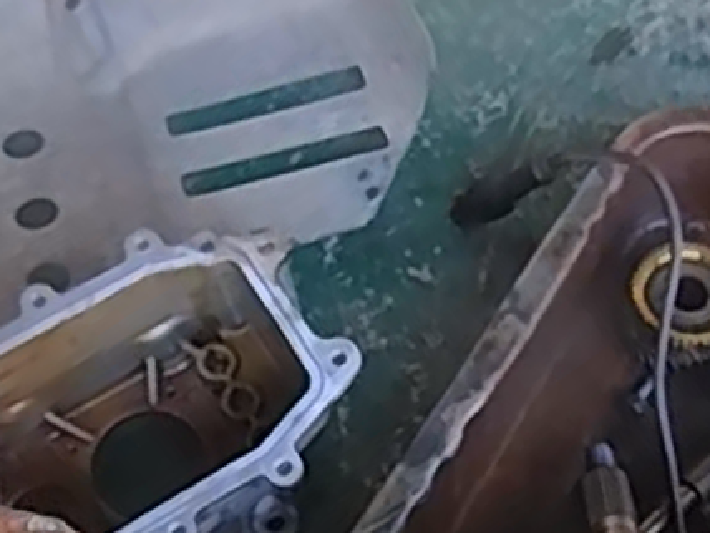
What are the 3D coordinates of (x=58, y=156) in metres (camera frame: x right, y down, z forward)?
(-0.207, -0.075, 0.893)

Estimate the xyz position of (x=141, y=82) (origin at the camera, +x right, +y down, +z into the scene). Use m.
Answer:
(-0.156, -0.134, 0.935)

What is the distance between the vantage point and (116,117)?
93.1cm

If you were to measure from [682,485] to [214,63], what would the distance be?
1.536ft

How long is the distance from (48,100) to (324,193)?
0.229 m

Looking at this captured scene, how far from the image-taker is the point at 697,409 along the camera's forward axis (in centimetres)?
75.7

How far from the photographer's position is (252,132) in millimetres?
890

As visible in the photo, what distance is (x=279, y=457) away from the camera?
2.097 ft

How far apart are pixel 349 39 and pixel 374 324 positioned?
230 millimetres

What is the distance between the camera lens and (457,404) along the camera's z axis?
0.683 m

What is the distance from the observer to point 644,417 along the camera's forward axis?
2.462 feet

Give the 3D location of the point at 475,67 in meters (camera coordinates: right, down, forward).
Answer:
(0.094, -0.153, 0.936)

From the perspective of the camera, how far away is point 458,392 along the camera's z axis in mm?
688

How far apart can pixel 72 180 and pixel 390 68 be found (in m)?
0.240

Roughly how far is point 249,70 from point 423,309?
0.761 feet

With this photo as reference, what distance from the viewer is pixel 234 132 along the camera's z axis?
0.891m

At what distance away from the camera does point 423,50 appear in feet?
2.938
